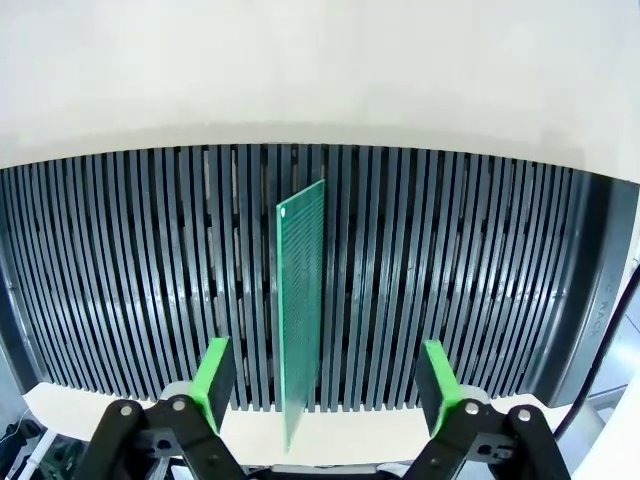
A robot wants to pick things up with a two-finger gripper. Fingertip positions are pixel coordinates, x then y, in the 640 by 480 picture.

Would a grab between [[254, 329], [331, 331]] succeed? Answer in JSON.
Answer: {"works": true}

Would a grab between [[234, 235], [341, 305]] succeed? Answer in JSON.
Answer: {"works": true}

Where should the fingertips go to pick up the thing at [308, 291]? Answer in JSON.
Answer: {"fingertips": [[260, 319], [324, 320]]}

